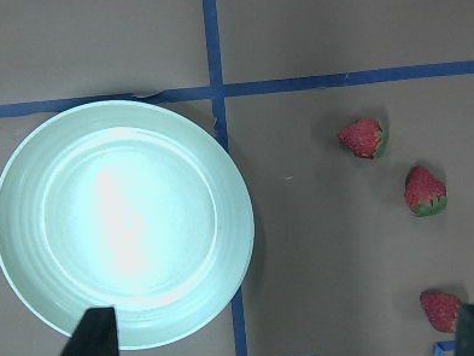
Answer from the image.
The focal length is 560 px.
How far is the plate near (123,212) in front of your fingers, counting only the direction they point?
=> 28.3 centimetres in the pointing direction.
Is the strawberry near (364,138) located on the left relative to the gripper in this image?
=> No.
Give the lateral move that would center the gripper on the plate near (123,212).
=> That's 11.4 centimetres to the left.
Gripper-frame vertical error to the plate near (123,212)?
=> It's 4.4 centimetres down in the gripper's frame.
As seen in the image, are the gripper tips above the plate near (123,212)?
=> No.
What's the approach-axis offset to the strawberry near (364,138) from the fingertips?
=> 27.1 centimetres from the fingertips.
